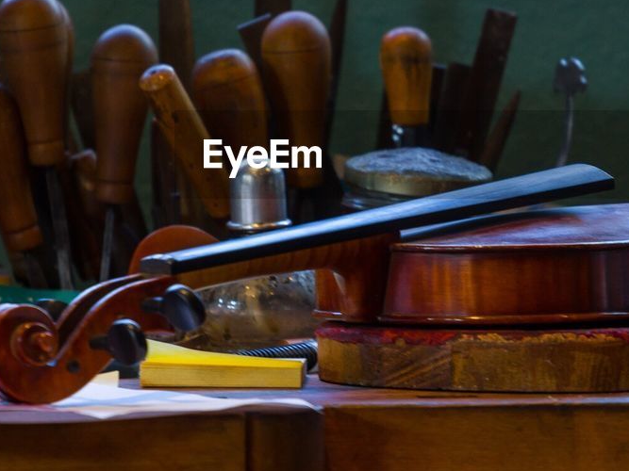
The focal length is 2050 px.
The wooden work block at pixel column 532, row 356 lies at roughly 0.830 m from the camera.
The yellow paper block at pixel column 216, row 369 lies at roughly 0.857 m from the camera.
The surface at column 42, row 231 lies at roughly 1.185 m from the camera.
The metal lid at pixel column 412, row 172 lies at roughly 1.059 m from the camera.
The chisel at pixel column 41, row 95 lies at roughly 1.135 m from the camera.
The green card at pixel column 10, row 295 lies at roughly 1.097 m from the camera.
